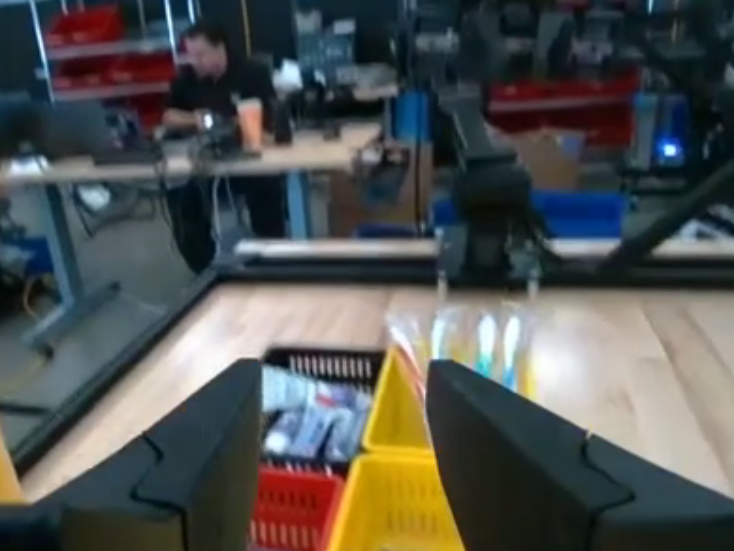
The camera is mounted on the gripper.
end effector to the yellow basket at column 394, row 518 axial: 22.4 centimetres
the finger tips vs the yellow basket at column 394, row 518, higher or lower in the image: higher
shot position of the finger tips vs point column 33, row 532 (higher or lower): higher
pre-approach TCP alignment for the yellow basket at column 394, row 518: right: 5.5 centimetres, then down: 22.1 centimetres
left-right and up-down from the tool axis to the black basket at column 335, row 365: right: 2.7 centimetres, then down: 19.6 centimetres
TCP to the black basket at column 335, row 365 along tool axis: 39.0 centimetres
